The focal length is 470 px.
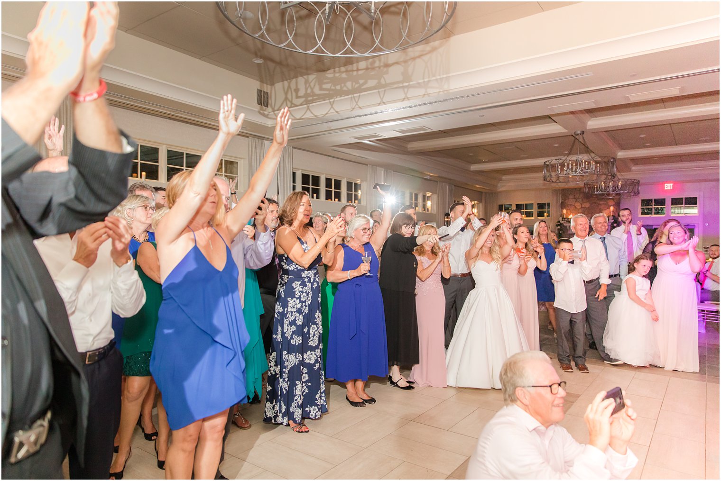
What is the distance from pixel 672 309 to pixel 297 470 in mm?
4460

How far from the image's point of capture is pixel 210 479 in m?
2.02

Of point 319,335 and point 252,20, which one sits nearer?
point 319,335

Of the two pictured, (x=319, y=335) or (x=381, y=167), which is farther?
(x=381, y=167)

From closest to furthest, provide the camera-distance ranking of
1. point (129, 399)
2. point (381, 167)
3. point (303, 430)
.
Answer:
point (129, 399) < point (303, 430) < point (381, 167)

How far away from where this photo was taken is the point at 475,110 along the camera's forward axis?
665cm

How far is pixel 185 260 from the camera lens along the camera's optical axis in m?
1.86

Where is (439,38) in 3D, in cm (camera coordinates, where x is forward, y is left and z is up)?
(579, -98, 252)

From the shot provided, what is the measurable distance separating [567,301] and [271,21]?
4.50 metres

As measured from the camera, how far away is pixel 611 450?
5.06 feet

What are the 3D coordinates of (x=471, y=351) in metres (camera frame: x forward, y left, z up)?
(4.23, -1.01, -1.01)

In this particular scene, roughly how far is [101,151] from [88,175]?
0.05 m

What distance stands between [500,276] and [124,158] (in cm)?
415

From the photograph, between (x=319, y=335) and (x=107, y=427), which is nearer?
(x=107, y=427)

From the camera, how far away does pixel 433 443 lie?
10.1ft

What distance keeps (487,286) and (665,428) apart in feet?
5.54

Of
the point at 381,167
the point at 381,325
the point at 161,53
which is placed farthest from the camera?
the point at 381,167

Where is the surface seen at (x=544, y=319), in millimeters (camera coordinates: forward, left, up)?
(8062, -3192, -1364)

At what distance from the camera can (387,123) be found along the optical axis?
7.43 m

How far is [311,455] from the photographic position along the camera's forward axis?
2887mm

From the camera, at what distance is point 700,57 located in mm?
4652

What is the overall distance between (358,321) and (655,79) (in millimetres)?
4460

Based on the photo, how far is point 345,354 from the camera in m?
3.71
